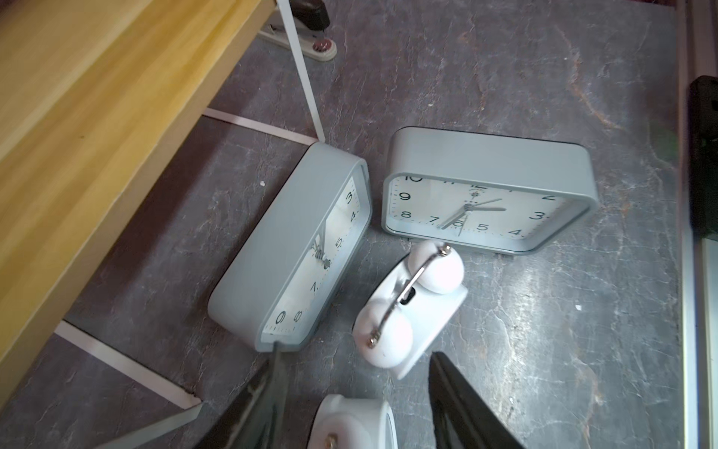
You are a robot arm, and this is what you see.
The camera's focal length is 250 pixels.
Prompt: Which border of the image, right or left, is nearer to the grey casing at <248, 292>?
A) left
B) right
Response: A)

Prompt: Relative to the grey casing at <248, 292>, is the camera's pointing error a rightward one?
A) yes
B) no
Response: A)

